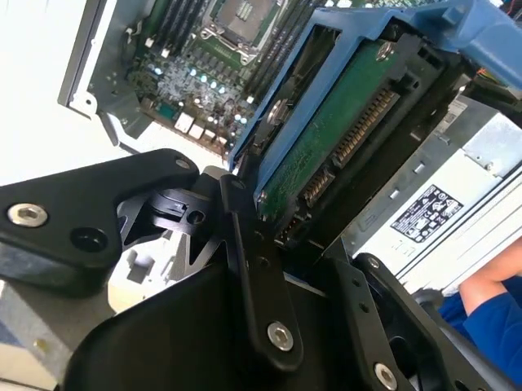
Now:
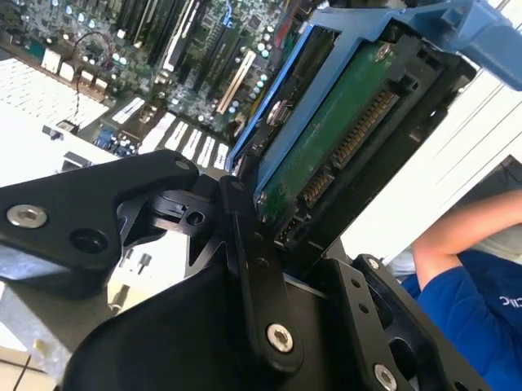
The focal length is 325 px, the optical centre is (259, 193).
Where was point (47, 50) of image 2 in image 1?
[183, 113]
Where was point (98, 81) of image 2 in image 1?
[219, 138]
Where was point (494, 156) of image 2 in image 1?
out of view
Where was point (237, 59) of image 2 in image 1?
hidden
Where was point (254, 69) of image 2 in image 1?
hidden
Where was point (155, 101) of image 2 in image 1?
hidden
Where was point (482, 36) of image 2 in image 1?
moved
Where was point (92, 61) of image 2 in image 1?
[215, 121]
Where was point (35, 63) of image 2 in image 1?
[169, 124]
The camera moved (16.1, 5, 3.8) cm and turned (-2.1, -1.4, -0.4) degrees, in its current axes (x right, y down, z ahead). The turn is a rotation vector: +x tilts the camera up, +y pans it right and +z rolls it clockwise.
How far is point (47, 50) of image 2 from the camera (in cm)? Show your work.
Same point in image 1: (183, 113)
Lens distortion: small
With the camera's turn undone = (183, 113) rotated by (2.1, 1.4, 0.4) degrees = (191, 100)
Parallax in x = 191 - 47 = 144 px
Pixels from centre = 191 - 259 = -68 px
Depth = (focal length * move right - pixels from centre * move ahead) / parallax = (325 * 16.1 - (-68) * 3.8) / 144 = (5232.5 - (-258.4)) / 144 = 5490.9 / 144 = 38.1 cm
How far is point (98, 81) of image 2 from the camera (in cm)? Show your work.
Same point in image 1: (219, 138)
Lens distortion: small
With the camera's turn undone = (219, 138) rotated by (2.1, 1.4, 0.4) degrees = (227, 126)
Parallax in x = 227 - 98 = 129 px
Pixels from centre = 227 - 259 = -32 px
Depth = (focal length * move right - pixels from centre * move ahead) / parallax = (325 * 16.1 - (-32) * 3.8) / 129 = (5232.5 - (-121.6)) / 129 = 5354.1 / 129 = 41.5 cm
